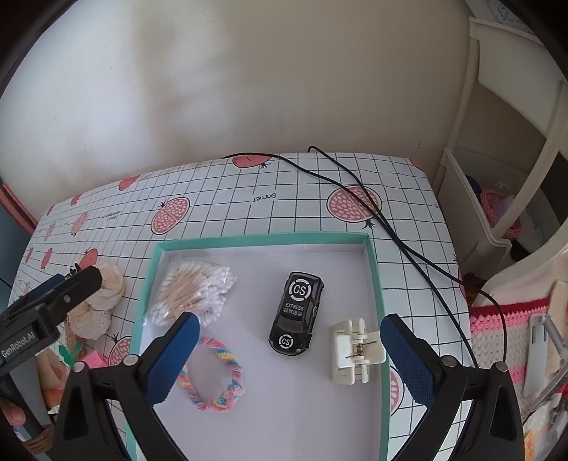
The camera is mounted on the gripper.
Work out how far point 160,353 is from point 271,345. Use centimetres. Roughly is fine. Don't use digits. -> Twelve centimetres.
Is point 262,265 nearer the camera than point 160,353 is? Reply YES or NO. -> NO.
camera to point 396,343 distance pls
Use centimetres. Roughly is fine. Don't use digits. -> Eight centimetres.
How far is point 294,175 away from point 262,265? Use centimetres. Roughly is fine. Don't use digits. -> Fifteen centimetres.
